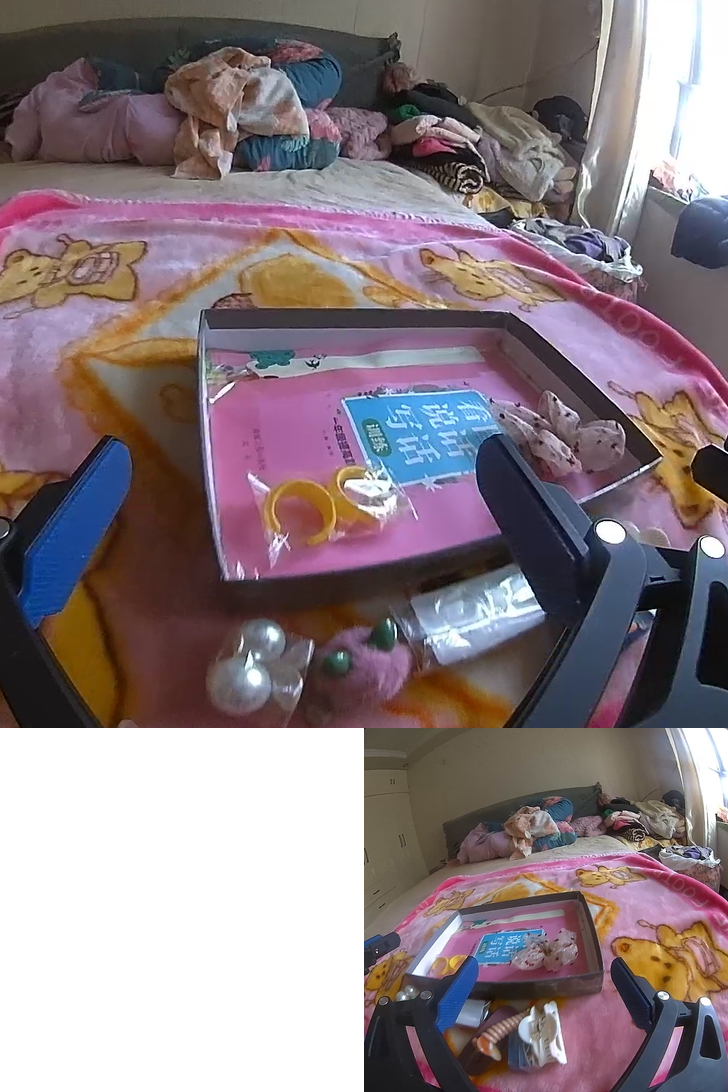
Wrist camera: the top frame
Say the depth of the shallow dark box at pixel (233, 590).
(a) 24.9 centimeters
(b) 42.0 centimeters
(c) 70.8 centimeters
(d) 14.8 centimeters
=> (d) 14.8 centimeters
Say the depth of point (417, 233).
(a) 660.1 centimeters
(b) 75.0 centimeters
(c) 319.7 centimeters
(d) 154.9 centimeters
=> (b) 75.0 centimeters
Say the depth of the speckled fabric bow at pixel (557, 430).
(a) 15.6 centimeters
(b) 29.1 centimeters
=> (b) 29.1 centimeters
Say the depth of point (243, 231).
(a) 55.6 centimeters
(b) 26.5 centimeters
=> (a) 55.6 centimeters
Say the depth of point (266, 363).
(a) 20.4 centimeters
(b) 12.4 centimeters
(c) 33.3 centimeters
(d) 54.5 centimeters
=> (c) 33.3 centimeters
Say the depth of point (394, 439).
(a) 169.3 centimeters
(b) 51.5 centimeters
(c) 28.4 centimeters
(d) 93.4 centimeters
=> (c) 28.4 centimeters
